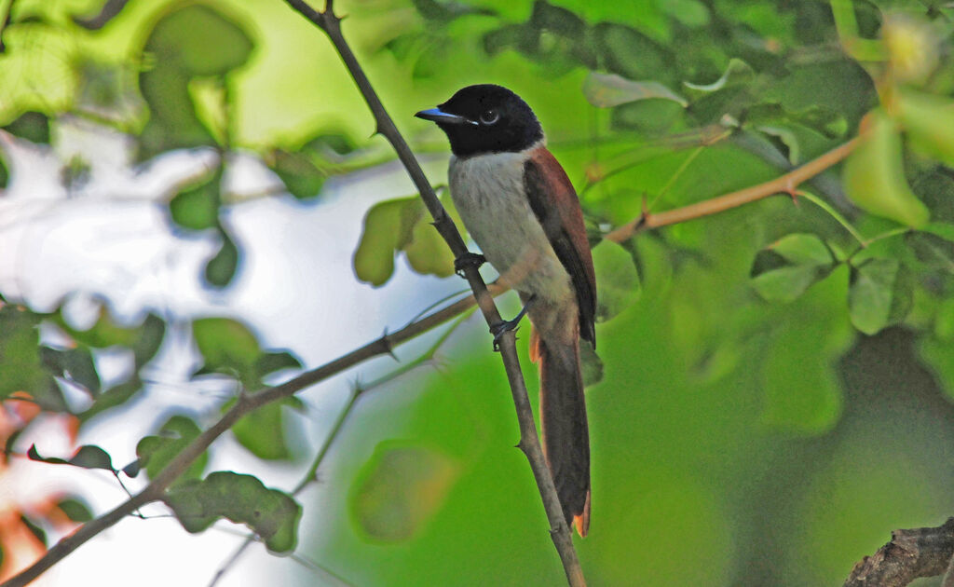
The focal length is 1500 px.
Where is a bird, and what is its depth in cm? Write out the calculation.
Location: (528, 260)
Opposite edges: (483, 84), (586, 535)
Size in the image = √((586 - 483)² + (535 - 84)²) = 463 px
True size ≈ 18.6 cm
Distance from the camera = focal length × true size / size in the image = 1500 × 18.6 / 463 = 60.3 cm
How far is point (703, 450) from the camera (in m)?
0.705
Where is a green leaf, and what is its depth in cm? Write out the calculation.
Location: (238, 507)
Opposite edges: (169, 492), (298, 522)
Size in the image = √((298 - 169)² + (522 - 492)²) = 132 px
True size ≈ 4.4 cm
Distance from the camera = focal length × true size / size in the image = 1500 × 4.4 / 132 = 50.0 cm
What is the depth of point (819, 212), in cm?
60.3
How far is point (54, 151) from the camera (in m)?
0.577
